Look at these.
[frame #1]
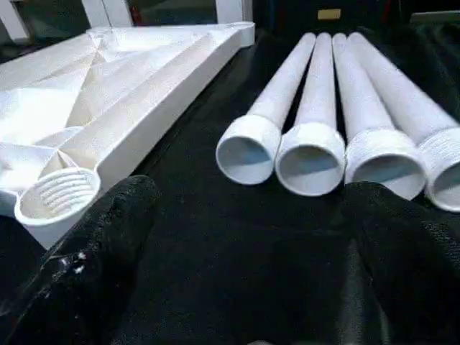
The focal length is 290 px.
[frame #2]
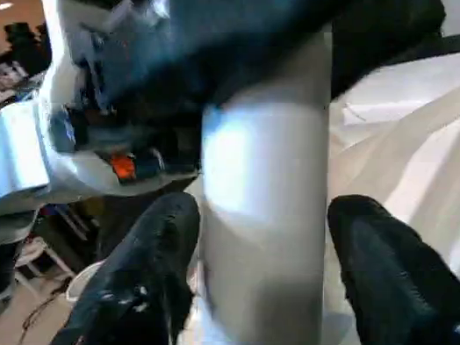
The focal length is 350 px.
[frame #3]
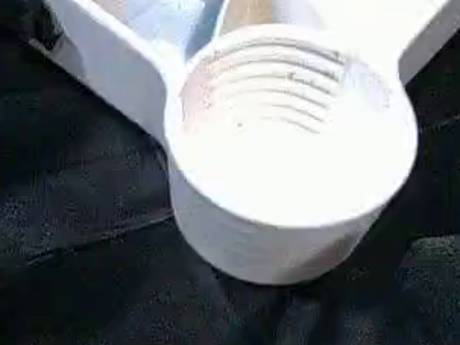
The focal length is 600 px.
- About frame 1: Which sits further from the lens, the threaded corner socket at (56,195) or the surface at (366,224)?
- the threaded corner socket at (56,195)
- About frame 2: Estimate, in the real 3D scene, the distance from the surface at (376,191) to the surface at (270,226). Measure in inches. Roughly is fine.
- 10 inches
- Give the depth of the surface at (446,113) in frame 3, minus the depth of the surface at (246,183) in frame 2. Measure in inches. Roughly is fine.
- 4 inches
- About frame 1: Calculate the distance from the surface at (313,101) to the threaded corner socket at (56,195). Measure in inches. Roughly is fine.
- 9 inches
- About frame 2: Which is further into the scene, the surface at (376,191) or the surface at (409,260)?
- the surface at (376,191)
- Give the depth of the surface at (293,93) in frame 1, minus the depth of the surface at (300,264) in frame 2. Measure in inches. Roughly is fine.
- 9 inches
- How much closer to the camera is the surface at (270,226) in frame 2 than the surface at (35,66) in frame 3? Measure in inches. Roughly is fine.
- 4 inches
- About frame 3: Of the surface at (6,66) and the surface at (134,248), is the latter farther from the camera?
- no
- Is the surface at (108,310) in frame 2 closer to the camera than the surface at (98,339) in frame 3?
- yes
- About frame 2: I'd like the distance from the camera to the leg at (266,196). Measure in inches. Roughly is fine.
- 3 inches
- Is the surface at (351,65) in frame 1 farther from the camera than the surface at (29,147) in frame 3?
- yes
